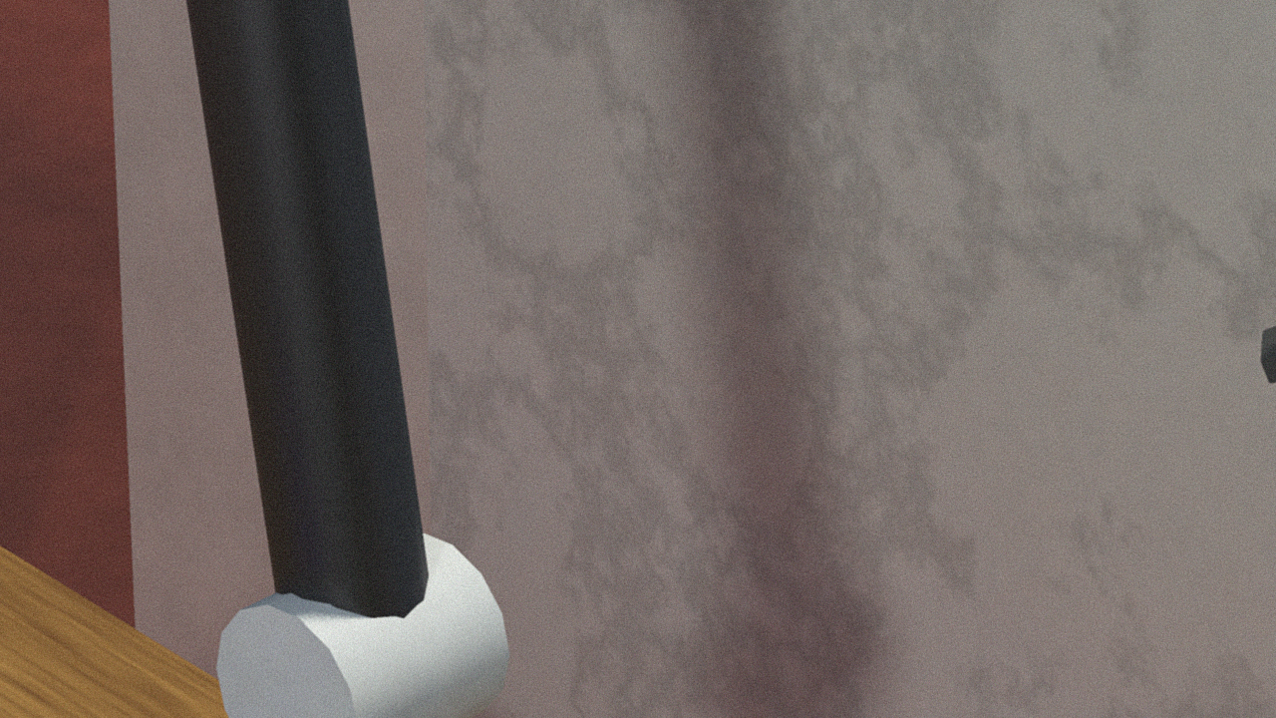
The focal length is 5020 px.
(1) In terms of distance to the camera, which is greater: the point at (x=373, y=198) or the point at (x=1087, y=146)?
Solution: point at (x=1087, y=146)
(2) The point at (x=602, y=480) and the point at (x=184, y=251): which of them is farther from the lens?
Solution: point at (x=184, y=251)
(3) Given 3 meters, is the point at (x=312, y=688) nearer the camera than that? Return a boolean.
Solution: True
